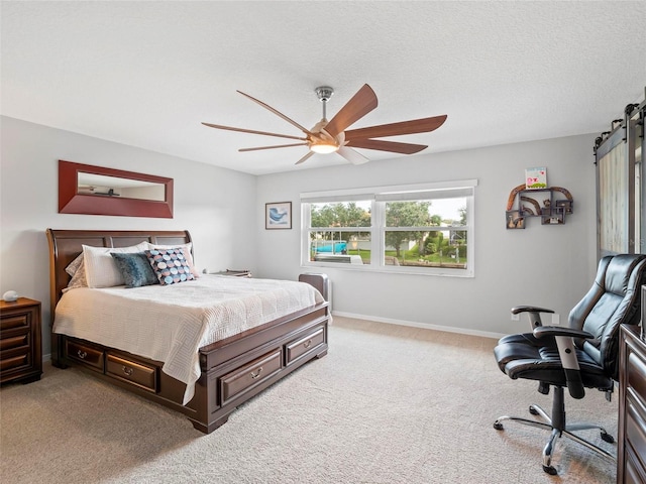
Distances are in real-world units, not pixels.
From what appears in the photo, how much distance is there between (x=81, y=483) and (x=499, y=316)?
430 cm

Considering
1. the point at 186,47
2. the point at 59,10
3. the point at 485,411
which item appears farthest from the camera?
the point at 485,411

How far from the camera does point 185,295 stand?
286 centimetres

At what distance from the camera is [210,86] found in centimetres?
253

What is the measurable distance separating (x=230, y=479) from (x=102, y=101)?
309cm

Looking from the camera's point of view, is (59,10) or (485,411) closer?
(59,10)

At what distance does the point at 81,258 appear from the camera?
11.2 feet

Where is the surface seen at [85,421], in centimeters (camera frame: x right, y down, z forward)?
(-168, 128, 228)

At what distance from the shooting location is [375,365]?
3.28 metres

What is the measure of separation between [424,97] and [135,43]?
7.02 ft

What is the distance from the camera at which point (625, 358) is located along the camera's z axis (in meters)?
1.46

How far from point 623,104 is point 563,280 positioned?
1.93 metres

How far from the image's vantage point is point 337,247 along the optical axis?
546 cm

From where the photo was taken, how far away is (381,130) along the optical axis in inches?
90.8

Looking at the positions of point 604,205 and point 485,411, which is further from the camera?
point 604,205

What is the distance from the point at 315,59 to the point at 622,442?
104 inches

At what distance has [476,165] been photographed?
423 cm

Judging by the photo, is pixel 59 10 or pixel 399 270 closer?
pixel 59 10

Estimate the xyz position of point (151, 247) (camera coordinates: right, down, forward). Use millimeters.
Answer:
(-2073, 67, 3893)

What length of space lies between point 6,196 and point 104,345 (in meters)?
1.84

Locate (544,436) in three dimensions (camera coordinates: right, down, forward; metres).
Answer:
(1.47, 1.29, 2.12)

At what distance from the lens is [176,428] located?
2230 mm

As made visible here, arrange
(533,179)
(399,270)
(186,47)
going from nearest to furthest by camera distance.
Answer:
(186,47) → (533,179) → (399,270)
